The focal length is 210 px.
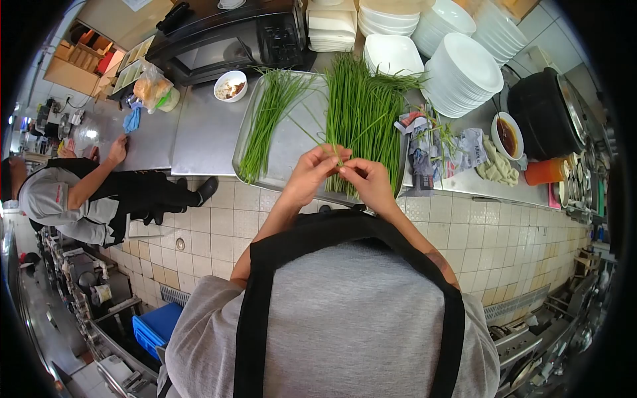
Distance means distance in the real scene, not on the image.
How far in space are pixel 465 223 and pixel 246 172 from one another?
1651 millimetres

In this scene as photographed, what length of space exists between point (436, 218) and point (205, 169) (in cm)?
150.6

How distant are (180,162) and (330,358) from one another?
26.42 inches

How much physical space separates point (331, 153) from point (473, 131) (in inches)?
18.75

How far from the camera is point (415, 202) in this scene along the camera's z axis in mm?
1336

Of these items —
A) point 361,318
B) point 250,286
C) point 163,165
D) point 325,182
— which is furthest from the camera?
point 163,165

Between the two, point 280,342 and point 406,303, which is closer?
point 280,342

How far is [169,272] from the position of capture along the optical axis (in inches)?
62.26

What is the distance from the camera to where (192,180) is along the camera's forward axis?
1486 millimetres

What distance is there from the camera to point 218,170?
21.54 inches

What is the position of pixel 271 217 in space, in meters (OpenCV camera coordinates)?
(-0.070, 0.019, 0.362)

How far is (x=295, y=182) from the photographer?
34.8cm

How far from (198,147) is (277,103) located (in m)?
0.282

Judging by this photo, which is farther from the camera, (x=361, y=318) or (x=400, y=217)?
(x=400, y=217)

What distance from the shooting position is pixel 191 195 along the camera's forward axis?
4.774 ft

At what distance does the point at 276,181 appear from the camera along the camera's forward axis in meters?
0.528

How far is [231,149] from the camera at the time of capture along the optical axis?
1.773ft

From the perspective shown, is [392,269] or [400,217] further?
[400,217]

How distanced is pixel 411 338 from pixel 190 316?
24.5cm

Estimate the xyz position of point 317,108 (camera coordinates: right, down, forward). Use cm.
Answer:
(1.8, -26.9, 51.3)

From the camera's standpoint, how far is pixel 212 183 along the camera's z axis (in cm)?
144.2

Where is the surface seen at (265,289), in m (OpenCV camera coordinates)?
(-0.047, 0.085, 0.197)

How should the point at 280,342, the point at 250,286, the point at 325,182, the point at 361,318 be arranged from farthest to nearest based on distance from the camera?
the point at 325,182, the point at 250,286, the point at 361,318, the point at 280,342
